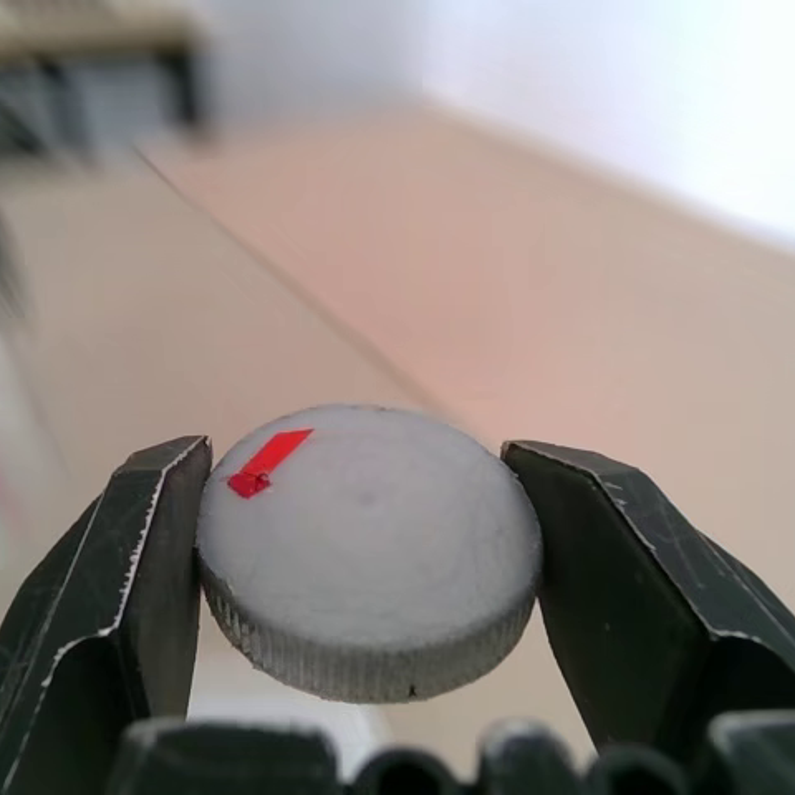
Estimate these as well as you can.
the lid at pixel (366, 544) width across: 4cm.
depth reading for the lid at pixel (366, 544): 8cm.
